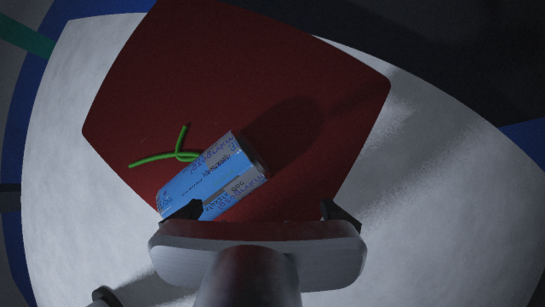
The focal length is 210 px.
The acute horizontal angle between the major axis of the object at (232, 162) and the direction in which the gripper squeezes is 36°.
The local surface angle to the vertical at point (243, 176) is 59°.
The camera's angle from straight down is 6°.
